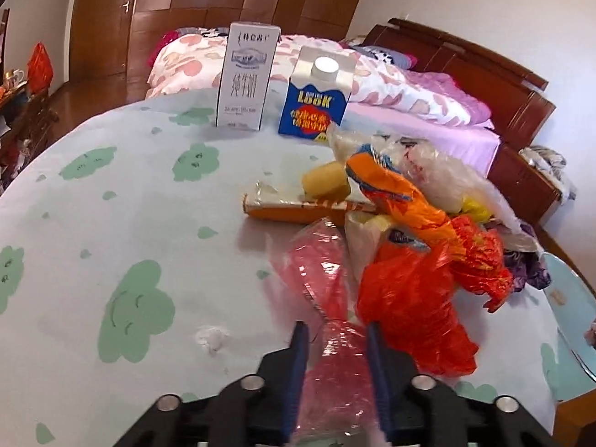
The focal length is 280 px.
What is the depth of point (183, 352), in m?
0.121
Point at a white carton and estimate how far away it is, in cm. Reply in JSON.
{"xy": [247, 81], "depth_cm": 25.4}
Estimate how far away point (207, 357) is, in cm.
12.5
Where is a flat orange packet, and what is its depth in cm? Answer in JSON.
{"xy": [290, 204], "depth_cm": 17.7}
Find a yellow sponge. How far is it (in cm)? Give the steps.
Location: (324, 180)
Endpoints: (303, 192), (347, 178)
Size in the image = √((347 - 303)² + (192 - 178)²) = 46 px
Actual size ≈ 3.0 cm
Depth = focal length · actual size / size in the image = 280 · 3.0 / 46 = 18.3 cm
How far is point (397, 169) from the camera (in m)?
0.171
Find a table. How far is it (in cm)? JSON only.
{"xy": [108, 216], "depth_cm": 15.6}
